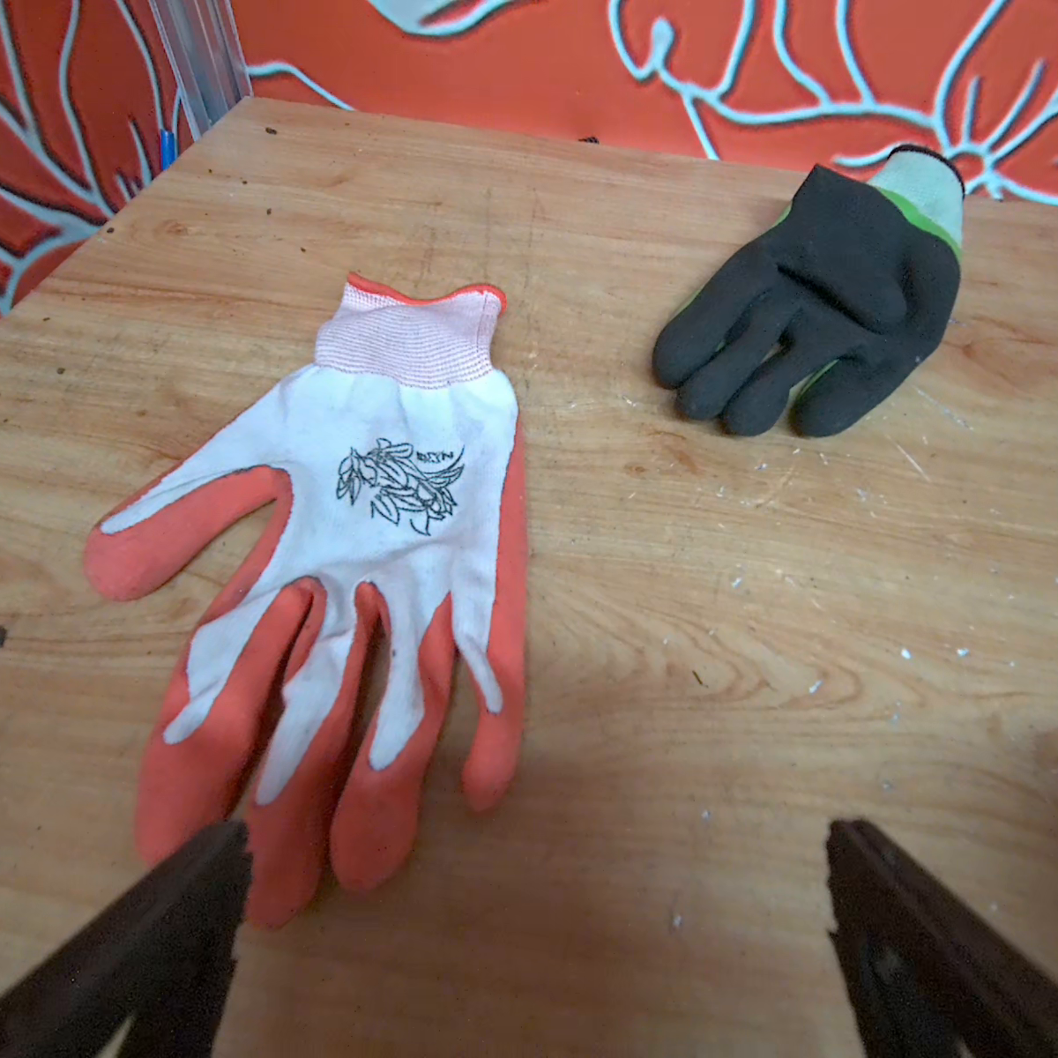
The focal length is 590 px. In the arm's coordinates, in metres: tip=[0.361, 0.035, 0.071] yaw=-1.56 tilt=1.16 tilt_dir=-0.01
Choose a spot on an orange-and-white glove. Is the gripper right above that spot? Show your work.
Orange-and-white glove: at (372, 550)
Going straight down, the gripper lands at: (517, 905)
Gap right in the picture ≈ -0.045 m
Gap up in the picture ≈ 0.082 m
Picture right, in the arm's axes = (cos(yaw), sin(yaw)) = (cos(-1.56), sin(-1.56)) = (0.011, -1.000)
Picture up, in the arm's axes = (-sin(yaw), cos(yaw)) = (1.000, 0.011)
Move = gap right × picture right + gap up × picture up = -0.045 × (0.011, -1.000) + 0.082 × (1.000, 0.011) = (0.082, 0.046) m
New position = tip + move = (0.361, 0.035) + (0.082, 0.046) = (0.443, 0.081) m
Length of the move = √(0.082² + 0.046²) = 0.094 m
Lined up (within 0.02 m)? 0.094 ≥ 0.02, so no
